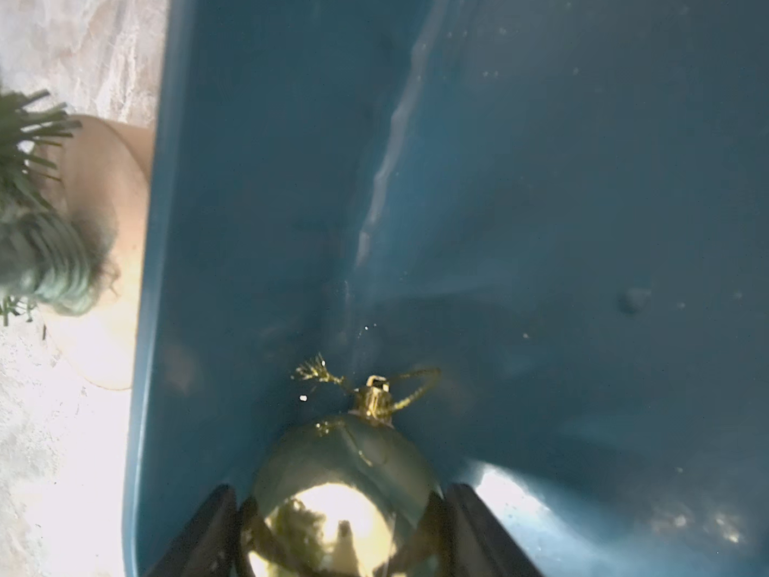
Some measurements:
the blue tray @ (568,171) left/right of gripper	right
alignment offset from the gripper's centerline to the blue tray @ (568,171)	right 5 cm / up 7 cm
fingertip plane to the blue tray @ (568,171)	3 cm
